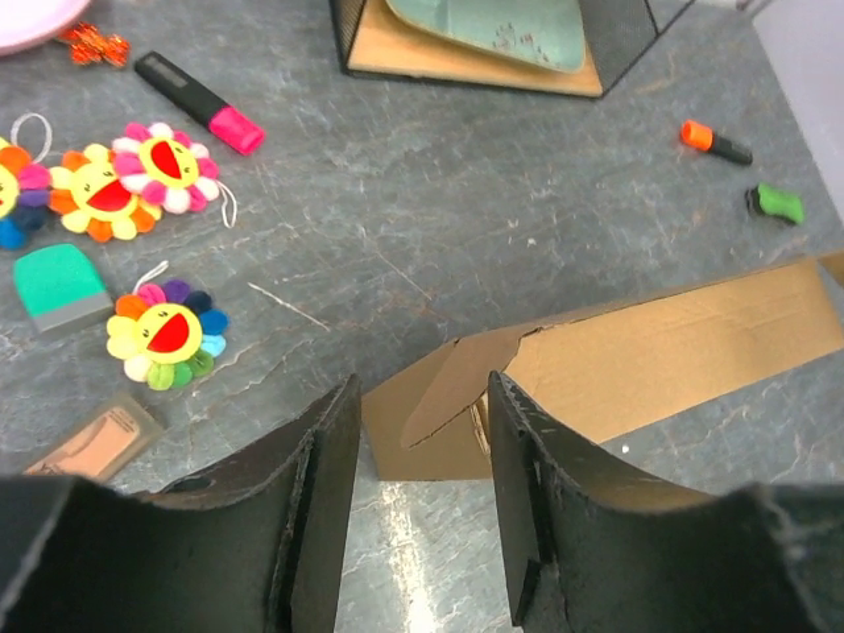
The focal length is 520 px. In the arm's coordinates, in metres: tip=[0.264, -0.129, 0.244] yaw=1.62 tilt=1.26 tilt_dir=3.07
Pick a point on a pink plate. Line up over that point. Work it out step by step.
Pink plate: at (48, 23)
Going straight down, the gripper lands at: (311, 456)
Offset right in the picture ~ -0.210 m
Offset up in the picture ~ 0.288 m
Picture right, in the arm's axes = (cos(yaw), sin(yaw)) = (cos(1.62), sin(1.62)) = (-0.049, 0.999)
Picture up, in the arm's axes = (-sin(yaw), cos(yaw)) = (-0.999, -0.049)
Move = offset right * picture right + offset up * picture up = -0.210 * (-0.049, 0.999) + 0.288 * (-0.999, -0.049) = (-0.277, -0.224) m
Target = tip + move = (0.264, -0.129) + (-0.277, -0.224) = (-0.013, -0.353) m
Distance to move = sqrt((-0.277)**2 + (-0.224)**2) = 0.356 m
Lined up before the move (within 0.02 m)? 0.356 >= 0.02, so no
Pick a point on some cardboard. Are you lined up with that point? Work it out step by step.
Cardboard: at (613, 368)
Going straight down, the gripper lands at: (311, 456)
Offset right in the picture ~ 0.113 m
Offset up in the picture ~ 0.027 m
Picture right, in the arm's axes = (cos(yaw), sin(yaw)) = (cos(1.62), sin(1.62)) = (-0.049, 0.999)
Picture up, in the arm's axes = (-sin(yaw), cos(yaw)) = (-0.999, -0.049)
Move = offset right * picture right + offset up * picture up = 0.113 * (-0.049, 0.999) + 0.027 * (-0.999, -0.049) = (-0.033, 0.112) m
Target = tip + move = (0.264, -0.129) + (-0.033, 0.112) = (0.231, -0.017) m
Distance to move = sqrt((-0.033)**2 + 0.112**2) = 0.117 m
Lined up (within 0.02 m)? 0.117 >= 0.02, so no
